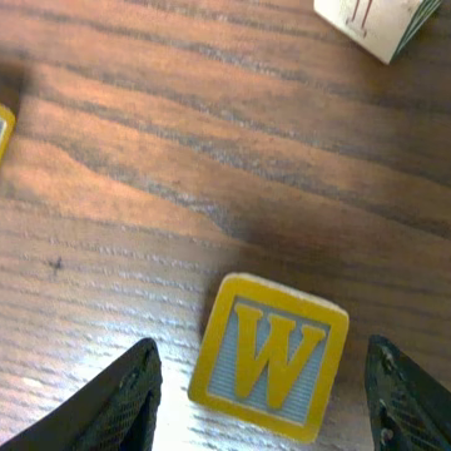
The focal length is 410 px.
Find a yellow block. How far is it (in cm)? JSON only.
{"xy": [277, 330], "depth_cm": 8.8}
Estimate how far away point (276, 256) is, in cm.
12.1
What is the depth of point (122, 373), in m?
0.074
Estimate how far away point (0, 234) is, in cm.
12.7
